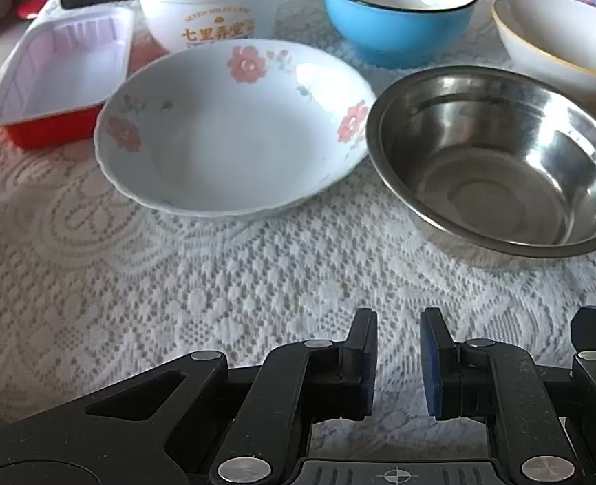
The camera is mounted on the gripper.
Q1. I need to know if the white paper bowl near (x=208, y=0) is closer than 17 cm to the camera.
A) Yes
B) No
A1. B)

Q2. How much farther from the camera is the red tray near (x=64, y=72) than the steel bowl near (x=504, y=162)?
A) 7.5 cm
B) 12.7 cm
C) 21.4 cm
A2. B)

Q3. So which is further, the surface at (x=30, y=43) or the flowered plate near (x=229, y=138)?
A) the surface at (x=30, y=43)
B) the flowered plate near (x=229, y=138)
A3. A)

